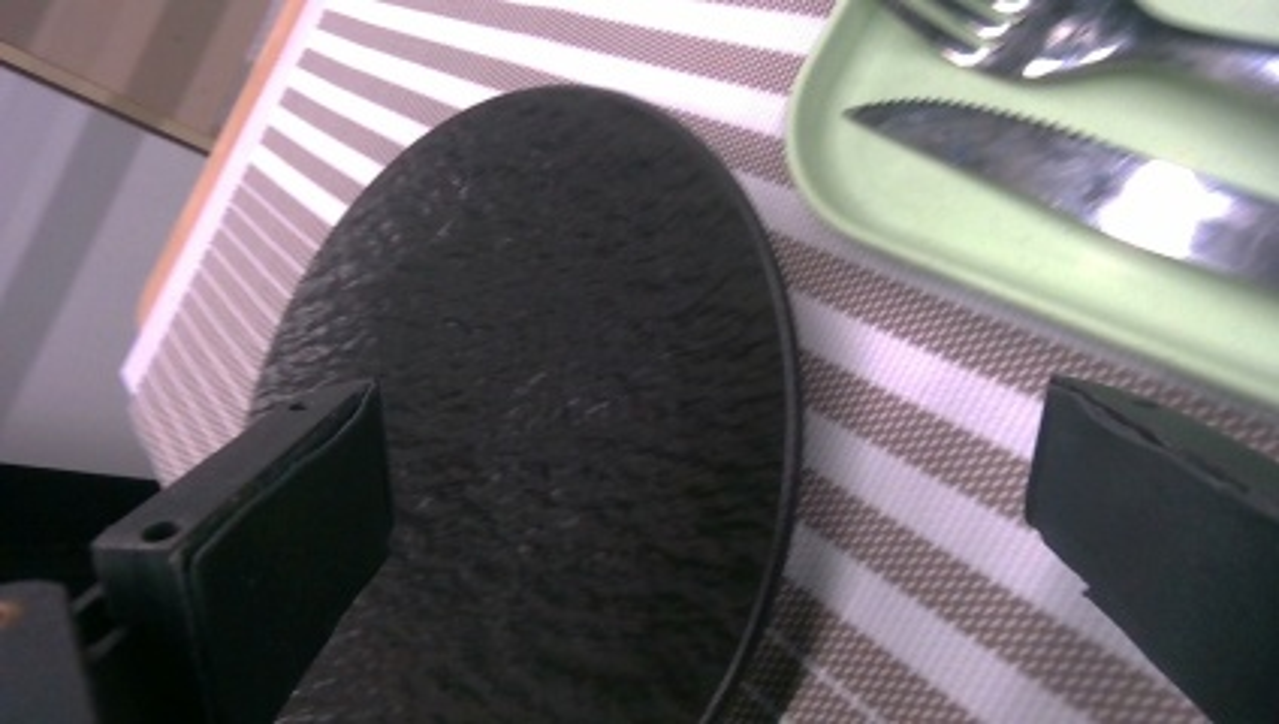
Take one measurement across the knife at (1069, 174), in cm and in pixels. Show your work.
Physical span ≈ 1.6 cm
Endpoints: (1058, 210), (1083, 136)
Span in the image = √((1083 - 1058)² + (210 - 136)²) = 78 px
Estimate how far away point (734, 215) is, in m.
0.143
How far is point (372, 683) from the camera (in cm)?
18.2
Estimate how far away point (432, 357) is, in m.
0.210
